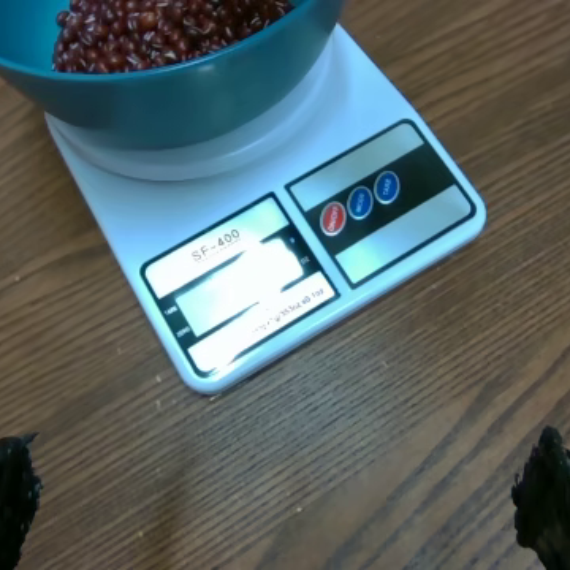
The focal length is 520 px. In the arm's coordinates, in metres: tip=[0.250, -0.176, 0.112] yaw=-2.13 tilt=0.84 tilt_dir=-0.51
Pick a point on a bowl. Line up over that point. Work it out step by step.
Bowl: pixel (189, 95)
Where the gripper would land: (300, 482)
Error right in the picture: about -0.033 m
Error up in the picture: about 0.116 m
Picture right, in the arm's axes = (cos(yaw), sin(yaw)) = (cos(-2.13), sin(-2.13)) = (-0.531, -0.848)
Picture up, in the arm's axes = (-sin(yaw), cos(yaw)) = (0.848, -0.531)
Move = error right * picture right + error up * picture up = -0.033 * (-0.531, -0.848) + 0.116 * (0.848, -0.531) = (0.116, -0.034) m
Goal = tip + move = (0.250, -0.176) + (0.116, -0.034) = (0.366, -0.210) m
Distance to move = sqrt(0.116^2 + (-0.034)^2) = 0.121 m
Lined up already (within 0.02 m)? 0.121 >= 0.02, so no
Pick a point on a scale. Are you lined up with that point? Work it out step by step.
Scale: pixel (252, 285)
Where the gripper would land: (300, 482)
Error right in the picture: about -0.019 m
Error up in the picture: about 0.078 m
Picture right, in the arm's axes = (cos(yaw), sin(yaw)) = (cos(-2.13), sin(-2.13)) = (-0.531, -0.848)
Picture up, in the arm's axes = (-sin(yaw), cos(yaw)) = (0.848, -0.531)
Move = error right * picture right + error up * picture up = -0.019 * (-0.531, -0.848) + 0.078 * (0.848, -0.531) = (0.076, -0.025) m
Goal = tip + move = (0.250, -0.176) + (0.076, -0.025) = (0.326, -0.201) m
Distance to move = sqrt(0.076^2 + (-0.025)^2) = 0.080 m
Lined up (within 0.02 m)? 0.080 >= 0.02, so no
